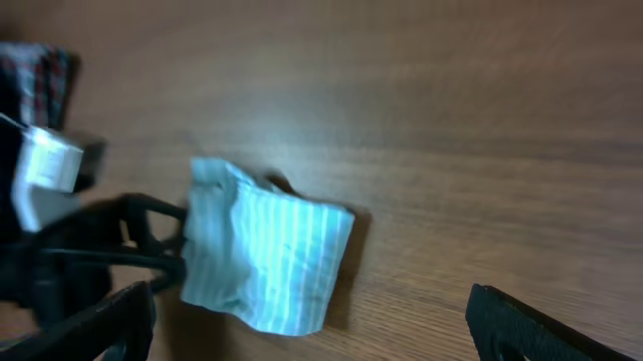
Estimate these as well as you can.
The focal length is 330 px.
[request] Along the approach direction, how far is the cloth at x=266, y=236 past the fingertips? In inches, please.
[reply] 5.6 inches
[request] For alignment with the cloth at x=266, y=236, is a left correction of the hand required? Write 1 for yes and 0 for no.
[reply] 1
